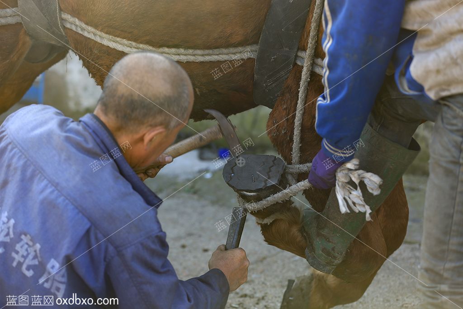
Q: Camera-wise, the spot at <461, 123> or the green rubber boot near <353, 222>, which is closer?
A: The spot at <461, 123> is in front.
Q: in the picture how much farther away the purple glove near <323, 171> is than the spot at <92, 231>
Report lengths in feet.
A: About 0.9 feet.
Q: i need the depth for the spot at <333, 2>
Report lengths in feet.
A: About 4.6 feet from the camera.
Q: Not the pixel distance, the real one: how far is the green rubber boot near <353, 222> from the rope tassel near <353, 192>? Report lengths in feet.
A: The distance is about 0.5 feet.
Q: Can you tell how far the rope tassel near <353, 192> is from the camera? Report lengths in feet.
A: The depth is 5.1 feet.
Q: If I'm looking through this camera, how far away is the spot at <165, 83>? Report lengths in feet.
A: Depth: 4.5 feet.
